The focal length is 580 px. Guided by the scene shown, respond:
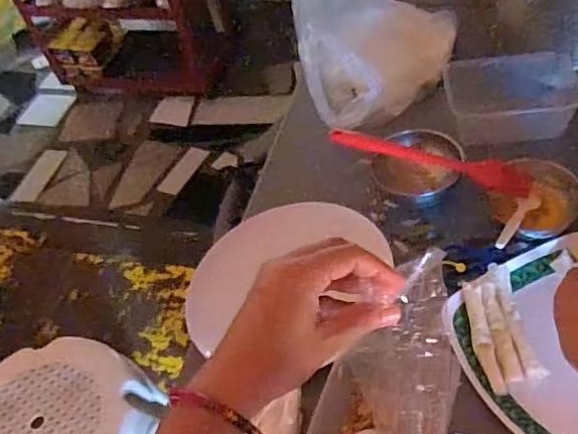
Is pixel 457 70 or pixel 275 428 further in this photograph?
pixel 457 70

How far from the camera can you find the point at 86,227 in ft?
6.39

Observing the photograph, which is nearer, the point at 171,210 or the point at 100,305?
the point at 100,305

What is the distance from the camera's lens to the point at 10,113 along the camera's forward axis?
8.419ft

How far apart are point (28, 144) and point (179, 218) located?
901 mm

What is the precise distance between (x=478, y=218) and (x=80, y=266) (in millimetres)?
1500

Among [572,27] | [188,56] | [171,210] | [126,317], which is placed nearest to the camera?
[572,27]

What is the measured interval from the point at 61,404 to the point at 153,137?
4.541 ft

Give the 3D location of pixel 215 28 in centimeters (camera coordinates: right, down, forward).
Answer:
(-27.4, -72.5, 234.8)

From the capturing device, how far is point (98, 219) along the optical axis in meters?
1.97

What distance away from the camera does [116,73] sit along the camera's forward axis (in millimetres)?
2459

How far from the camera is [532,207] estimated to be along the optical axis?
0.66 m

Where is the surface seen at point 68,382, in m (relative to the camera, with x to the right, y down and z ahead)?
(-0.371, 0.283, 1.018)

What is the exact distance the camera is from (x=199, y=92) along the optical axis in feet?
7.88

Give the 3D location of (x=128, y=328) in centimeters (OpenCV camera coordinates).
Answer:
(-45.9, 32.6, 172.2)

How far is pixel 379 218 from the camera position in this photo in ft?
2.37

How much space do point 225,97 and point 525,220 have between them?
1.94 metres

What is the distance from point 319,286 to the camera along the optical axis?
347mm

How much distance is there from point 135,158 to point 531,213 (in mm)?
1709

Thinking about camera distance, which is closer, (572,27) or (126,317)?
(572,27)

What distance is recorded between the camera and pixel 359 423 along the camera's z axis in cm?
51.8

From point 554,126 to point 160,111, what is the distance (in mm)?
1824

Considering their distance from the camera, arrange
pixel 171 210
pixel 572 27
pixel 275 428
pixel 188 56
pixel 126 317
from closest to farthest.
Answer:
pixel 275 428 → pixel 572 27 → pixel 126 317 → pixel 171 210 → pixel 188 56
